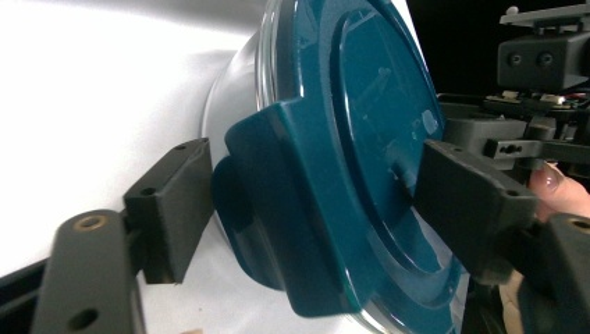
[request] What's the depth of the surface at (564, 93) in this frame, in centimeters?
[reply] 18.3 centimeters
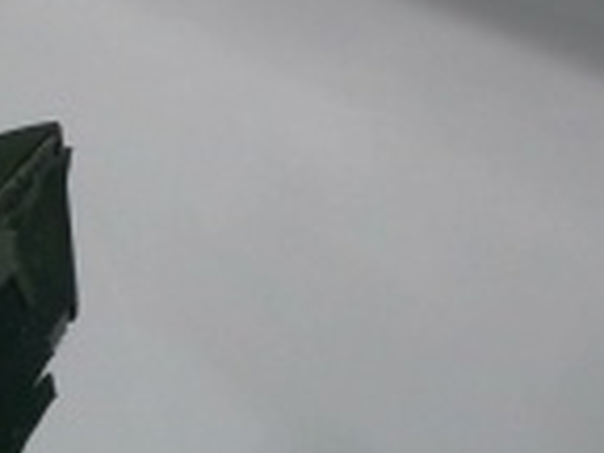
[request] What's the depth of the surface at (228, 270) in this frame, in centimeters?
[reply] 22.2 centimeters
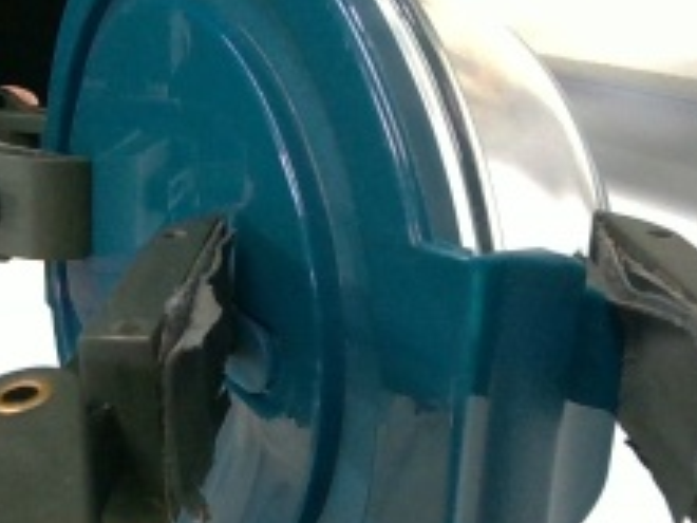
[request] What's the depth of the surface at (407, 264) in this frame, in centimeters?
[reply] 7.1 centimeters
